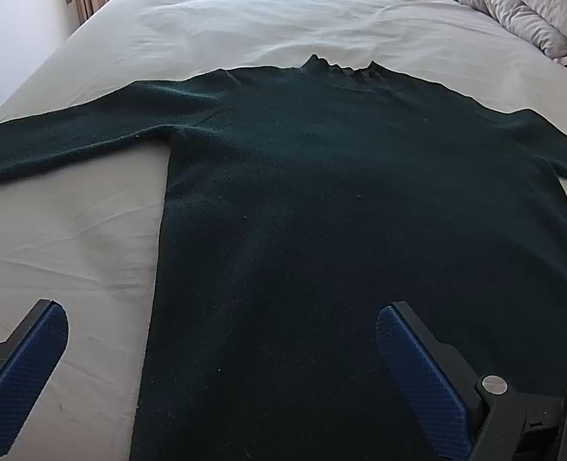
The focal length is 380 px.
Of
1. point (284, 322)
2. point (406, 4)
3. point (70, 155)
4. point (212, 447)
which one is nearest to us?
point (212, 447)

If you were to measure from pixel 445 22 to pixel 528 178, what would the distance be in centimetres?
73.9

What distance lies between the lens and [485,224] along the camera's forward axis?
383 millimetres

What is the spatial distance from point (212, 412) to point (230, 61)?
58.4 centimetres

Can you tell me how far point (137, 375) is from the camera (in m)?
0.256

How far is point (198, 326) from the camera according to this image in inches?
11.23

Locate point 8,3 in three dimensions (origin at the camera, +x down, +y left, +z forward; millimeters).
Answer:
(-1012, 1202, 1113)

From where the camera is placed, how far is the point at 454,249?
14.02 inches

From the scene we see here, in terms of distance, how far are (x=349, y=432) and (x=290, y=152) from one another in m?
0.305

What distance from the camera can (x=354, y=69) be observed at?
634mm

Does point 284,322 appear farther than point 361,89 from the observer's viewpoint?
No

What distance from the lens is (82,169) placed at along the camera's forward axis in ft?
1.305

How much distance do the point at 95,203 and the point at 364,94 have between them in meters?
0.411

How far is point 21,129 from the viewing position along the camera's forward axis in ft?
1.437

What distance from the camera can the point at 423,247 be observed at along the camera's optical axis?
1.166ft

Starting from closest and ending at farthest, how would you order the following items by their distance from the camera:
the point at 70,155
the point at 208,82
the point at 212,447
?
the point at 212,447 < the point at 70,155 < the point at 208,82

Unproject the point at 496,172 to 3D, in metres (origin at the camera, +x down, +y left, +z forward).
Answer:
(-0.071, -0.294, 0.449)

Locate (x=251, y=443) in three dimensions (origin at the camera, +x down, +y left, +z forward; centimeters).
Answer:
(14.6, 1.7, 22.7)

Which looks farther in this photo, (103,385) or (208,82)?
(208,82)

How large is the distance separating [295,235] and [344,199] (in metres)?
0.074

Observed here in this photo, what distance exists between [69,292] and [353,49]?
68.0cm

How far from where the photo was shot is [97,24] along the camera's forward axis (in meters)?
0.744

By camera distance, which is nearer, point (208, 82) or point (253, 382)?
point (253, 382)
